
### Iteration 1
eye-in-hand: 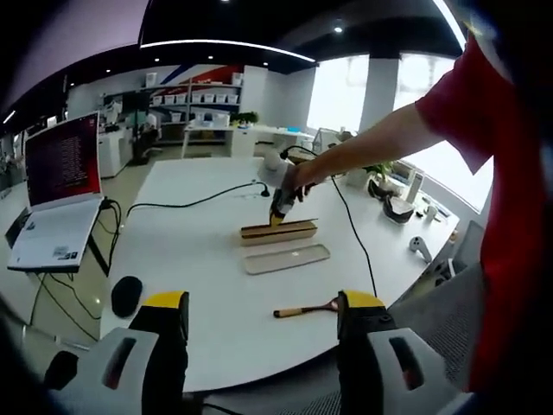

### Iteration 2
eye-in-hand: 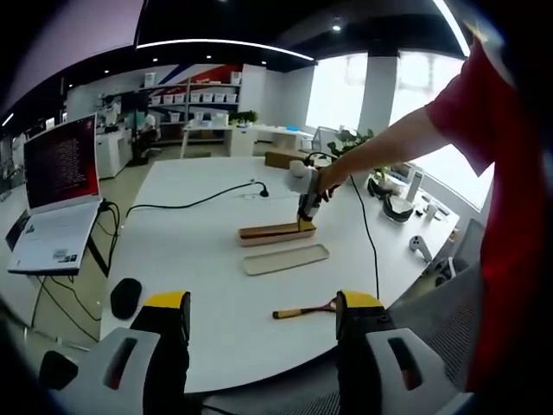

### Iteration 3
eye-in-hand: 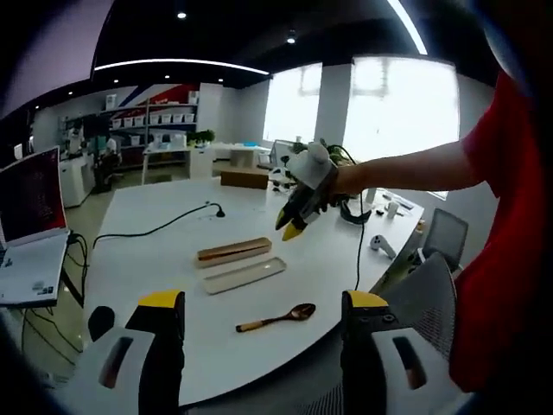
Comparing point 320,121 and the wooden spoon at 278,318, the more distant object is point 320,121.
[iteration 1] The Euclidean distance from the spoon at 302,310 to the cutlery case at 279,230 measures 24.6 centimetres.
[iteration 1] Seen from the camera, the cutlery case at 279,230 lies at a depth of 51.9 centimetres.
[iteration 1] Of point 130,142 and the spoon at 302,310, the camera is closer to the spoon at 302,310.
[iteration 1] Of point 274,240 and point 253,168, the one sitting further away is point 253,168.
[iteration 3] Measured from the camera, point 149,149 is 264.0 centimetres away.
